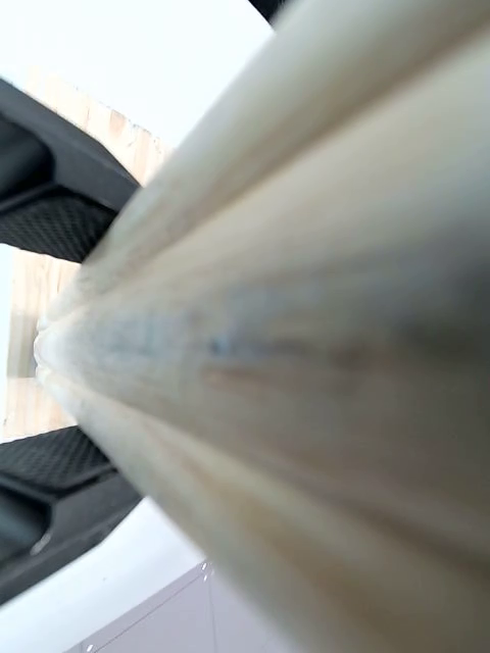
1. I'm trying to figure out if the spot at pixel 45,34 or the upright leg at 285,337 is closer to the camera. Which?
The upright leg at 285,337 sits closer.
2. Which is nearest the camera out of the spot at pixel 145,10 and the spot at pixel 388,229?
That's the spot at pixel 388,229.
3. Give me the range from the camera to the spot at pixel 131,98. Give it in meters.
Around 0.249 meters.
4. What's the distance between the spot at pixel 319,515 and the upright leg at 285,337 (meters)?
Roughly 0.025 meters.
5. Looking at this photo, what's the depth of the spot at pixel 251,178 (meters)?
About 0.050 meters from the camera.
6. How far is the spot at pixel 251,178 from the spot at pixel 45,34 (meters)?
roughly 0.267 meters
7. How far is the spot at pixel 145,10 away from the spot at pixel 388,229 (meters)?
Somewhere around 0.356 meters.
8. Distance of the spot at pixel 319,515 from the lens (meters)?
Around 0.043 meters.
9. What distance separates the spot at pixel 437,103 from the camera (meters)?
About 0.040 meters.
